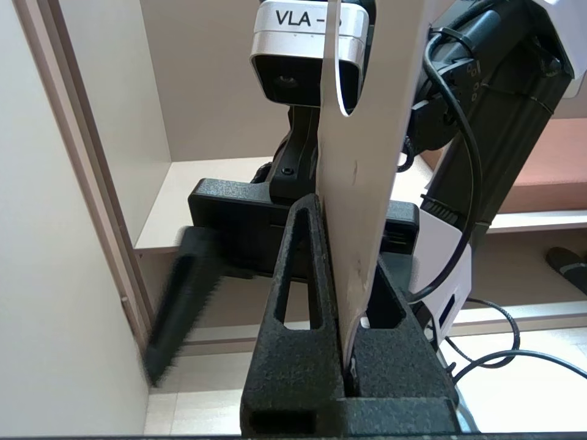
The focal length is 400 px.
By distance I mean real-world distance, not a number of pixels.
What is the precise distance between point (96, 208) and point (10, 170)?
24.6 centimetres

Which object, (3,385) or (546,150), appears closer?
(3,385)

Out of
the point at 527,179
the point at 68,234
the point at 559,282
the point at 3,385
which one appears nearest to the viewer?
the point at 3,385

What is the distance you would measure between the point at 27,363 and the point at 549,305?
1.222m

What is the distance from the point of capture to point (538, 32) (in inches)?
11.81

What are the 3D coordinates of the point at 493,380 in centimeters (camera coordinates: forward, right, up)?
(99.7, 50.3, -40.5)

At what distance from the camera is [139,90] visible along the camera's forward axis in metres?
0.996

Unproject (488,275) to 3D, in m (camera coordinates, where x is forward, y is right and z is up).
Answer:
(1.213, 0.595, -0.169)

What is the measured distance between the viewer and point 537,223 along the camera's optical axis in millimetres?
934

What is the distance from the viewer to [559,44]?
0.988 feet

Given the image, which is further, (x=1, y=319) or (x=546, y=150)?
(x=546, y=150)

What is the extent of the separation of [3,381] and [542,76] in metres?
0.686

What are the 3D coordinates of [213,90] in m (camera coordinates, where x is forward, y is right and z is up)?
(1.163, -0.235, 0.381)

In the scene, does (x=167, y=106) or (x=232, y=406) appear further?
(x=167, y=106)

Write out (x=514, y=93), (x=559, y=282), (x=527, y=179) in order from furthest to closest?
1. (x=559, y=282)
2. (x=527, y=179)
3. (x=514, y=93)

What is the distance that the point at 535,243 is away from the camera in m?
1.305

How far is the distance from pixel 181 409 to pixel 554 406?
0.910 m

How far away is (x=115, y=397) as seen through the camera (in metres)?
0.836

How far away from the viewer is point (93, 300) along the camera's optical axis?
0.764 meters

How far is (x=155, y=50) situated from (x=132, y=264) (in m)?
0.596

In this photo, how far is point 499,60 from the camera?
11.53 inches

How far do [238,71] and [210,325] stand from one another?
0.731m

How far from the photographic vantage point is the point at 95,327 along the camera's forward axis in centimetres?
77.0
